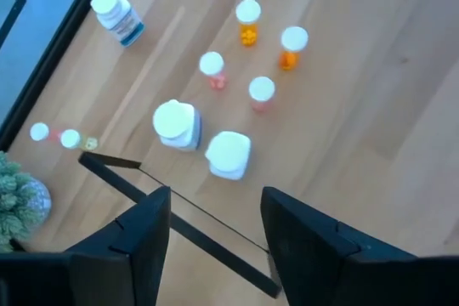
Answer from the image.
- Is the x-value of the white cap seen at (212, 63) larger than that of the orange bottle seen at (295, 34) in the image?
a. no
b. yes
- a
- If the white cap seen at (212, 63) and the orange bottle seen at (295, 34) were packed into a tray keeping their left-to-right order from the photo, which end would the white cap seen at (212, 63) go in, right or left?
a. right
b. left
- b
